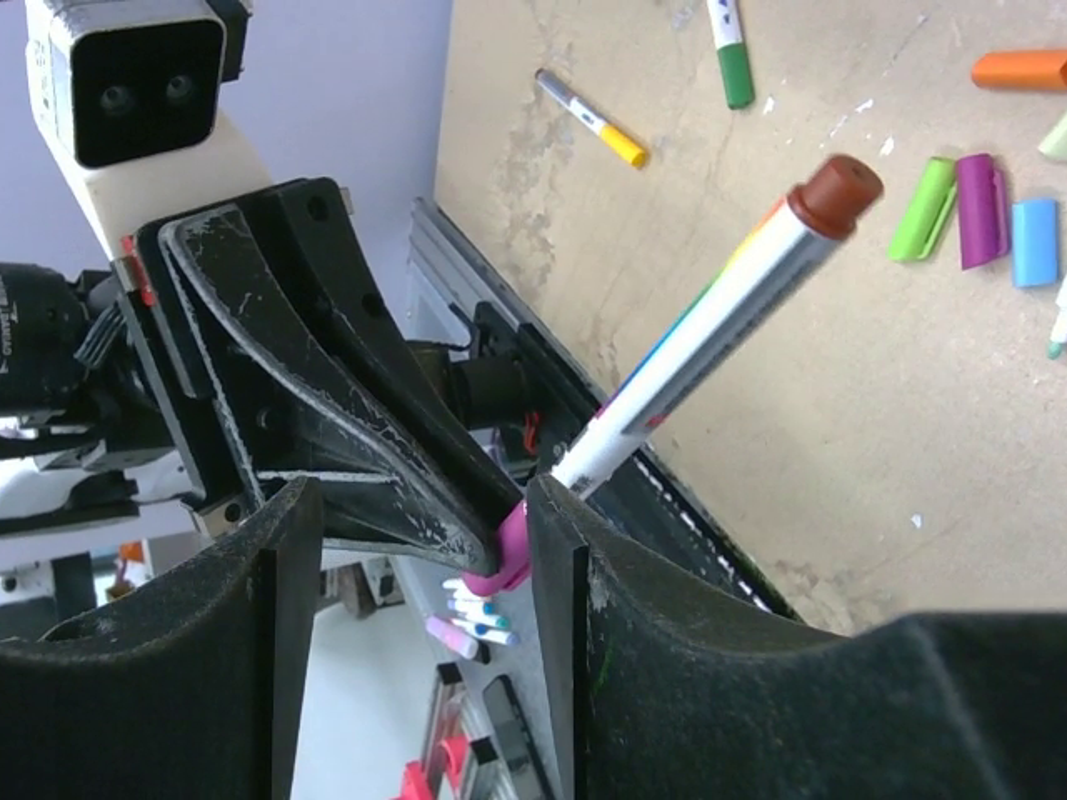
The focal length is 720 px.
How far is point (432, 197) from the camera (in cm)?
83.2
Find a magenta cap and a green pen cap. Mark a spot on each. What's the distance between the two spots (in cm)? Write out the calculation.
Magenta cap: pixel (986, 242), depth ≈ 26.6 cm
Green pen cap: pixel (936, 192), depth ≈ 28.0 cm
Difference in the image plane ≈ 2.5 cm
Depth difference = 28.0 − 26.6 = 1.4 cm
Total distance = √(difference in the image plane² + depth difference²) = √(2.5² + 1.4²) = 2.9 cm
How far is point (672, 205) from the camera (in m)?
0.437
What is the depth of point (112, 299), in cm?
27.3
